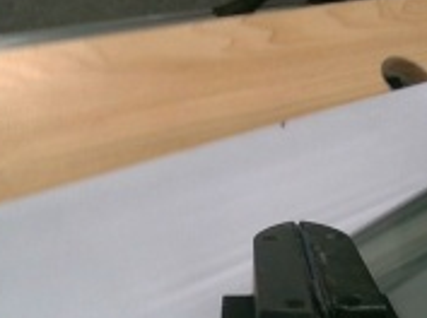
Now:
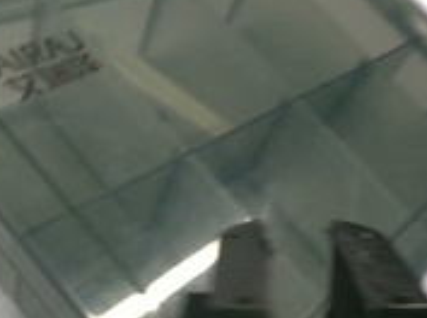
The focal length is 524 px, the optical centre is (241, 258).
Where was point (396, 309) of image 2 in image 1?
on the gripper
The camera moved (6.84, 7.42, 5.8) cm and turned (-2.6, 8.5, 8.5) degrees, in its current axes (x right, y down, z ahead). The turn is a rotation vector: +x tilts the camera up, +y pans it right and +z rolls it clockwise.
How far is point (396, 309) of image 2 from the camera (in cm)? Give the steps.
Same point in image 1: it moves with the camera, so can't triangulate
Estimated depth ~ 7.7 cm
